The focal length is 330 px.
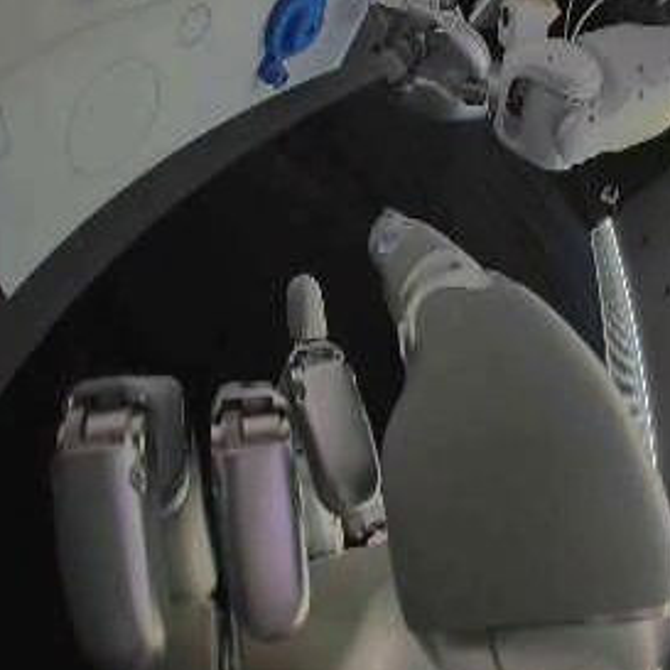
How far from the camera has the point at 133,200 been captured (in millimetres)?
236

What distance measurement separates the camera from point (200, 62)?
0.19 metres

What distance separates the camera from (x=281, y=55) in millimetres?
235

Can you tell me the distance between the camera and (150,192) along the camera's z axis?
25.4cm

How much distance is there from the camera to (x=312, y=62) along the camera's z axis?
0.32m

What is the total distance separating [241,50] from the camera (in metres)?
0.21

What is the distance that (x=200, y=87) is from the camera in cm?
20.5
